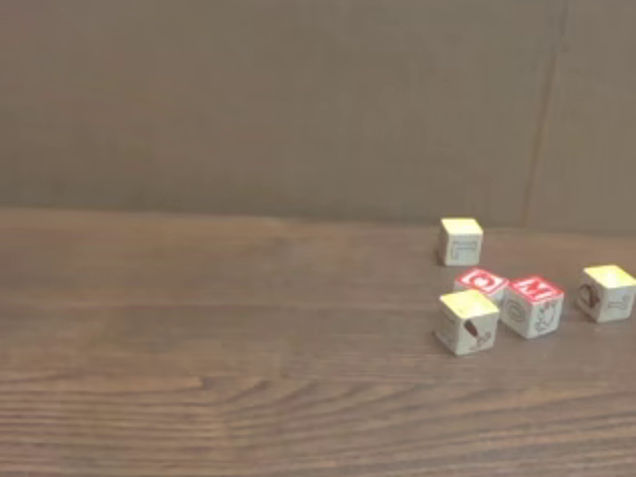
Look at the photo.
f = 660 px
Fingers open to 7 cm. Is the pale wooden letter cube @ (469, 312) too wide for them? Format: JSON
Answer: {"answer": false}
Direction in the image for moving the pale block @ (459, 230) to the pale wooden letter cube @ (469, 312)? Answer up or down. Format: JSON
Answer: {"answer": "down"}
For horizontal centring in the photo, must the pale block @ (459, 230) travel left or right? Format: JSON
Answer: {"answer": "left"}
